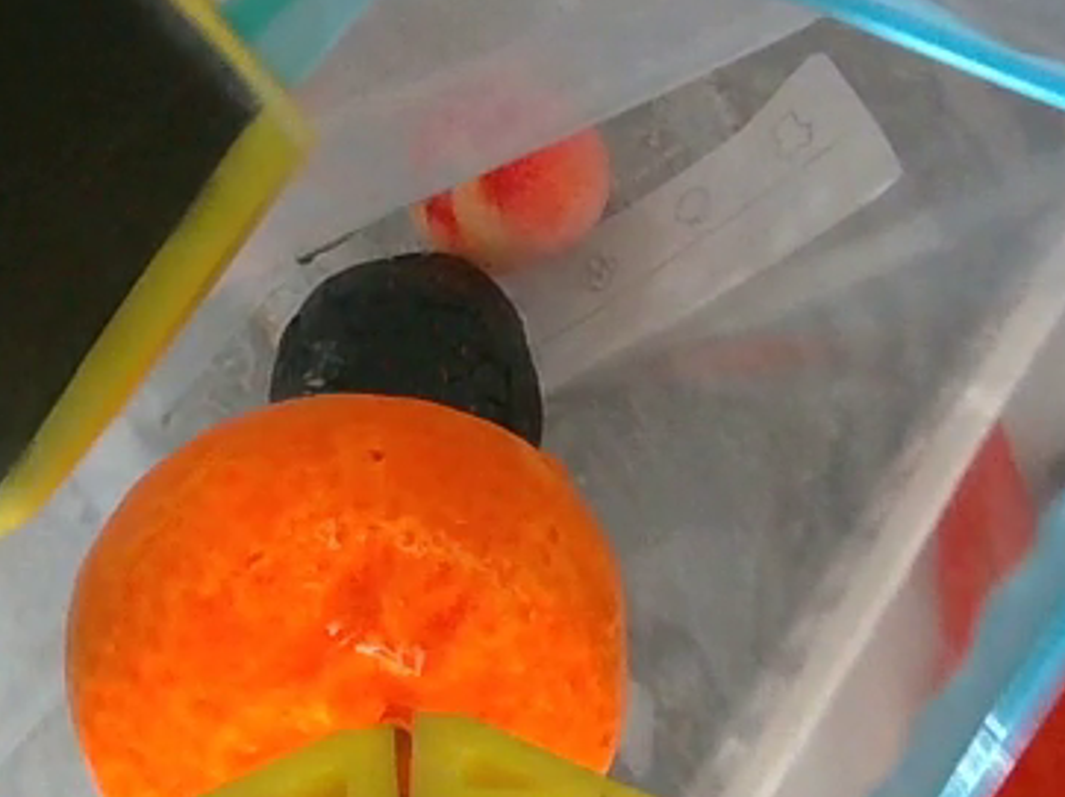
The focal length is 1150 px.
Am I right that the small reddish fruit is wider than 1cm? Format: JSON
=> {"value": true}
